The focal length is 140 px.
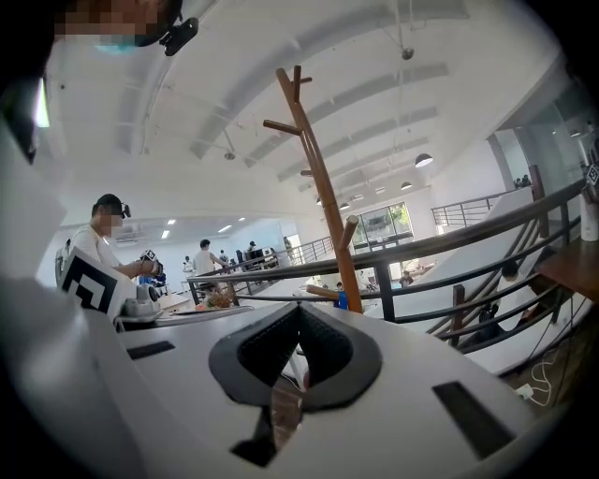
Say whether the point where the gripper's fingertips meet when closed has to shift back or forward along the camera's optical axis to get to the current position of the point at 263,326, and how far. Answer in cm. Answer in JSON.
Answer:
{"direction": "back", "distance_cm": 3.5}

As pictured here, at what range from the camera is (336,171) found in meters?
5.050

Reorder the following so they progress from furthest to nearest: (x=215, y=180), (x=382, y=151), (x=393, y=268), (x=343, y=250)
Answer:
1. (x=393, y=268)
2. (x=382, y=151)
3. (x=215, y=180)
4. (x=343, y=250)

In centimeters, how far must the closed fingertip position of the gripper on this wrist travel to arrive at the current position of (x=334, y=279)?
711.6

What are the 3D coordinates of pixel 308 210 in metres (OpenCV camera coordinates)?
(0.359, -1.029, 5.995)

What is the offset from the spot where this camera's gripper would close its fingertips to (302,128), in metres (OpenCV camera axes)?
(0.013, -0.294, 0.169)

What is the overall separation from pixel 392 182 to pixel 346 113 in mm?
3873

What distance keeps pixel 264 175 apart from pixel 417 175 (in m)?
6.022

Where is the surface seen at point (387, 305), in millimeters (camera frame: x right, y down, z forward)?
(444, 362, 610)

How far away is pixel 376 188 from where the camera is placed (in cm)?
562.0

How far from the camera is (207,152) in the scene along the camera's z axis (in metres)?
2.603

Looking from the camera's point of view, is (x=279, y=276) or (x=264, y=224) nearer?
(x=279, y=276)

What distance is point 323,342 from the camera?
0.074m

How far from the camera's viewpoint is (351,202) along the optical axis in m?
6.436

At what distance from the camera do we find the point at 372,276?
20.599ft

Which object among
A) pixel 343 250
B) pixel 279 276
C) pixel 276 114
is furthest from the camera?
pixel 276 114

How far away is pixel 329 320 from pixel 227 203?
427.7 cm

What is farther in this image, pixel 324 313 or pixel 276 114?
pixel 276 114

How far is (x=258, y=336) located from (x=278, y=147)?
4100 mm

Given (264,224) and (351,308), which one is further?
(264,224)

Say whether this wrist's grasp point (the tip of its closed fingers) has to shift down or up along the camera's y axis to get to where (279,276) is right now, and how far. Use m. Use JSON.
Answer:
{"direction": "down", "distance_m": 0.240}

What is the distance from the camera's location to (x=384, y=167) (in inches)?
194.19

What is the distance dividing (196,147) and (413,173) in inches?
287.16

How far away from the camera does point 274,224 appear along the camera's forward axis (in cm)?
533.1

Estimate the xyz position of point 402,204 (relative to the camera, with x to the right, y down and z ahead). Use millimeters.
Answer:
(4370, -1293, 5153)

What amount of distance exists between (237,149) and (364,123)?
132.44 inches

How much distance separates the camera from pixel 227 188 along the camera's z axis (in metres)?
3.656
